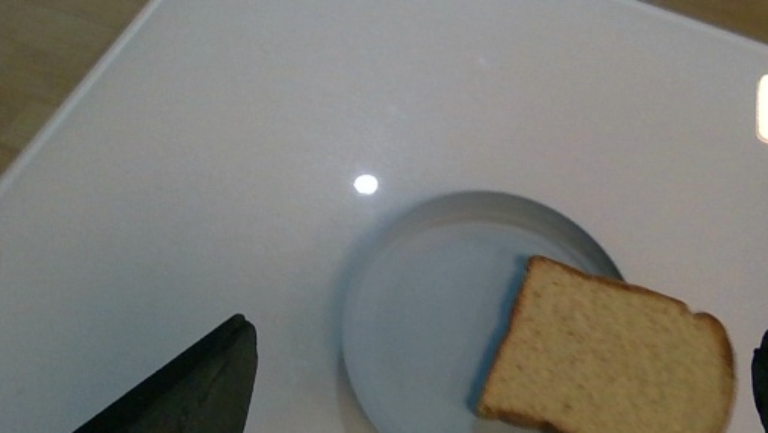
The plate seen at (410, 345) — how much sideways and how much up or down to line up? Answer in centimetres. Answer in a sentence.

Move the gripper 3.3 centimetres to the left and 20.5 centimetres down.

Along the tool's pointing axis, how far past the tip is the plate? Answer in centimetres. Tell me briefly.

22.6 centimetres forward.

